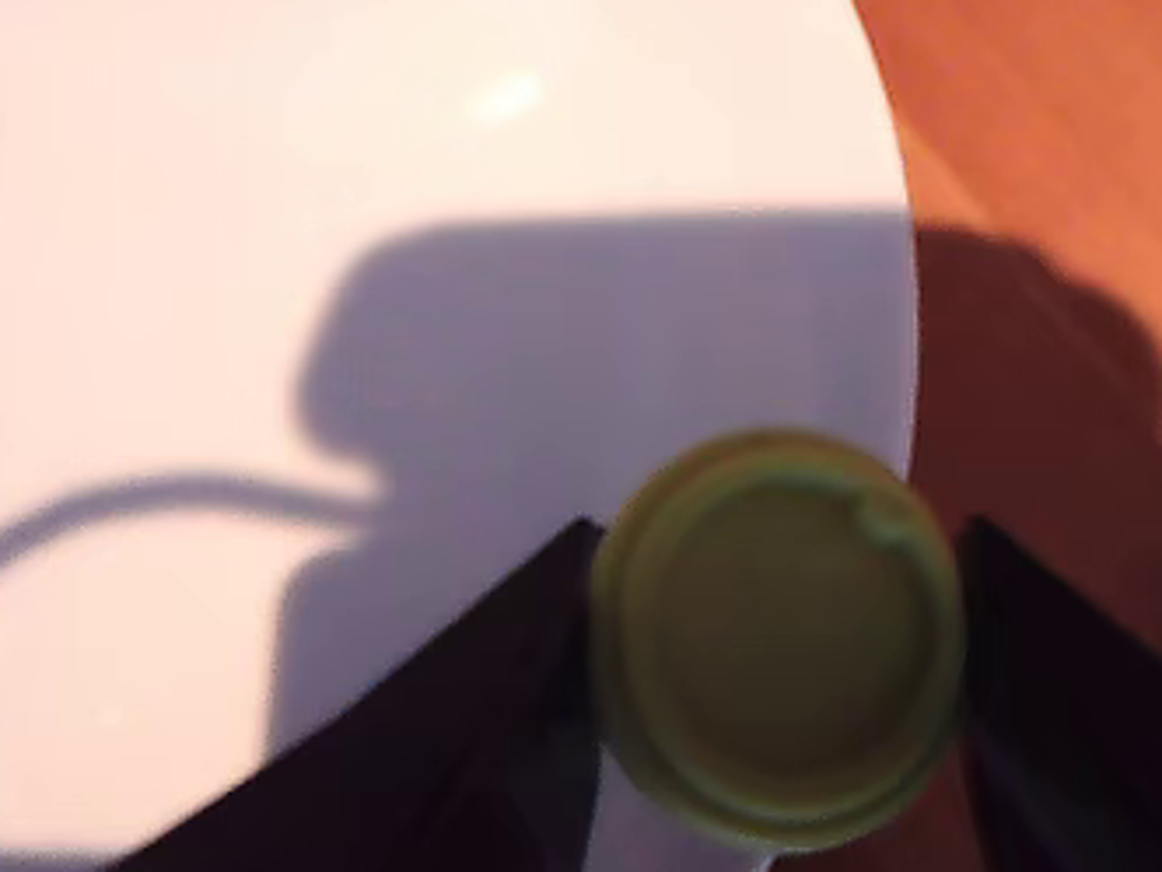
Range to the green coffee capsule? A rough figure will do.
Answer: Maybe 5 inches.
To pick up the green coffee capsule, how wide is it across? A rough figure will do.
Answer: Something like 1 inch.
